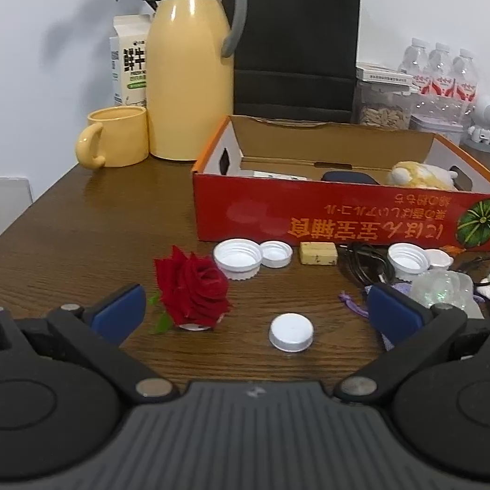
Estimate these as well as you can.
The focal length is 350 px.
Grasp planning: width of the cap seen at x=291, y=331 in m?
0.029m
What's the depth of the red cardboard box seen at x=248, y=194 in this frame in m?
0.303m
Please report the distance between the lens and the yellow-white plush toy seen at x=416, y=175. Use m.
0.364m
